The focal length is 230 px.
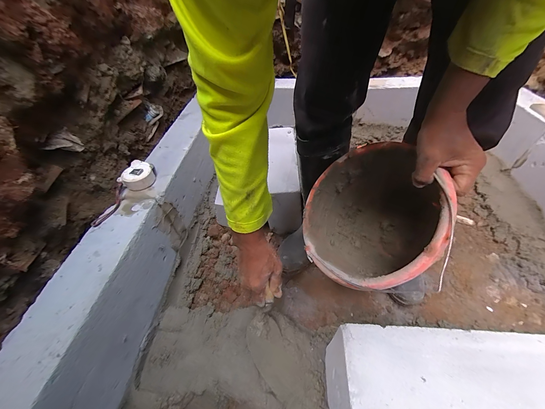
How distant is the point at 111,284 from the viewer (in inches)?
15.14

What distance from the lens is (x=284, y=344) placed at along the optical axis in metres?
0.456

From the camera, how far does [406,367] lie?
0.914ft

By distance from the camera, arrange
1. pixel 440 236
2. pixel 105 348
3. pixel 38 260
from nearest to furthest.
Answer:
pixel 440 236, pixel 105 348, pixel 38 260

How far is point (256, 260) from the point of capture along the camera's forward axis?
0.396 metres

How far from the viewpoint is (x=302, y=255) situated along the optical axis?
62.8 centimetres

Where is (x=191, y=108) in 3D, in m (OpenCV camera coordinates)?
(-0.286, -0.337, 0.815)

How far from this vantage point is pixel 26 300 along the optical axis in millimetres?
438

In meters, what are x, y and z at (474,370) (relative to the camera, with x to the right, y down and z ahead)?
(0.240, 0.198, 0.275)

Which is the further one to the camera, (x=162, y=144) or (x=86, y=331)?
(x=162, y=144)

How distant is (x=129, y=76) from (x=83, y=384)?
0.738m

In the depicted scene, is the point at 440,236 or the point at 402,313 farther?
the point at 402,313

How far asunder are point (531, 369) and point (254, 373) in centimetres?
39.7

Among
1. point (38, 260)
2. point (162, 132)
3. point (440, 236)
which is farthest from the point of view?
point (162, 132)

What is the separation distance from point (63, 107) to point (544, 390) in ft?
3.037

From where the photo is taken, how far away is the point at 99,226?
1.510 feet

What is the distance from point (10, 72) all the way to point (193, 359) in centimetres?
61.1

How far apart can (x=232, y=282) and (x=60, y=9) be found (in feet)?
2.269

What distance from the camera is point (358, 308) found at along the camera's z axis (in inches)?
22.55

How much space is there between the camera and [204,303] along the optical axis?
56.9 cm

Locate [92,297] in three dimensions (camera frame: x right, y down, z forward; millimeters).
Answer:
(-279, 144, 358)

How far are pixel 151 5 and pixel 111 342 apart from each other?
0.908 metres

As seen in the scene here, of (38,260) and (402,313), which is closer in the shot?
(38,260)
